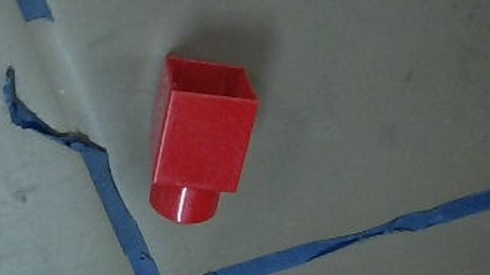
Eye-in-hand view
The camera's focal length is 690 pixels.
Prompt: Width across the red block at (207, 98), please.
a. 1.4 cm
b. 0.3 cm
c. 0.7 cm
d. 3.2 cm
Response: d.

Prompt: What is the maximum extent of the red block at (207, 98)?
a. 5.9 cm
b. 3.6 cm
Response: a.

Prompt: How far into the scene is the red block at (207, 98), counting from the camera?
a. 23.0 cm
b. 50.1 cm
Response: a.

